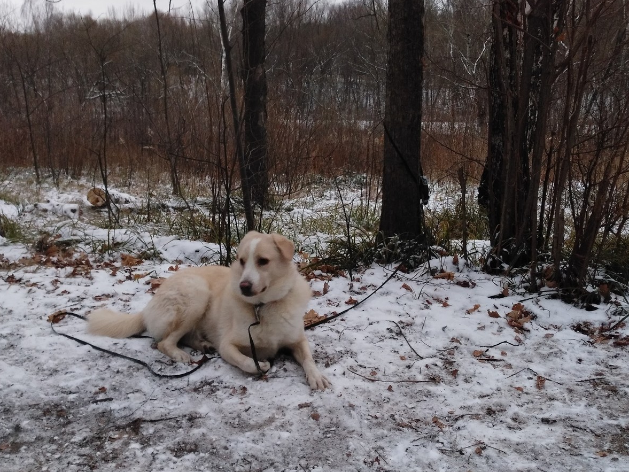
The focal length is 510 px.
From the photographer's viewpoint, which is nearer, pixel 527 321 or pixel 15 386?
pixel 15 386

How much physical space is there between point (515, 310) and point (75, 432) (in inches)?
136

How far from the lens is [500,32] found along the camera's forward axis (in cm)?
475

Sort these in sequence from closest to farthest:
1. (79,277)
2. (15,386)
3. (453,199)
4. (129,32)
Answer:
(15,386) → (79,277) → (453,199) → (129,32)

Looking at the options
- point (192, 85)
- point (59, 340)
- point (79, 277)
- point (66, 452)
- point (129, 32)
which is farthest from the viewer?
point (129, 32)

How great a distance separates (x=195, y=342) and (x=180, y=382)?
624 mm

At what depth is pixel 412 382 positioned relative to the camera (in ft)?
11.1

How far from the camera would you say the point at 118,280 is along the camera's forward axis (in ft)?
16.9

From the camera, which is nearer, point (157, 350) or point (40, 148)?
point (157, 350)

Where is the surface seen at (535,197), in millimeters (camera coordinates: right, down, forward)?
(1975, -345, 4558)

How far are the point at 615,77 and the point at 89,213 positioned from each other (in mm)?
7451

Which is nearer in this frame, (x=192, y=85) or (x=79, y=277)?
(x=79, y=277)

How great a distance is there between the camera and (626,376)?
343 centimetres

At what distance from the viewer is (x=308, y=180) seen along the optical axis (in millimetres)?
9965

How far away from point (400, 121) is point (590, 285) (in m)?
2.37

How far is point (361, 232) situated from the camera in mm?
6160

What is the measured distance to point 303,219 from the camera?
7.48 m

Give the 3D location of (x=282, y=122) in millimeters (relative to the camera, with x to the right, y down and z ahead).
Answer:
(-570, -2006, 8899)

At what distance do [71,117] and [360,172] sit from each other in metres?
8.05

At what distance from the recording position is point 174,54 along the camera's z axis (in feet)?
56.8

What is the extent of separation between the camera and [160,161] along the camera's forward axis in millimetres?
11345

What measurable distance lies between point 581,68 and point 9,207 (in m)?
7.93

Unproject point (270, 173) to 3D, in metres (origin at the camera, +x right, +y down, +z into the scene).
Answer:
(-0.76, -1.08, 8.68)
